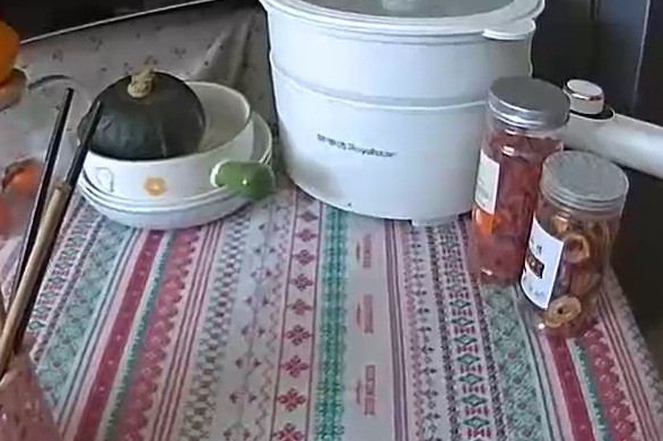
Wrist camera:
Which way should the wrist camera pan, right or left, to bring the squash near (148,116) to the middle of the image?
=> left
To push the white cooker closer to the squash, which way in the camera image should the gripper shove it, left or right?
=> left
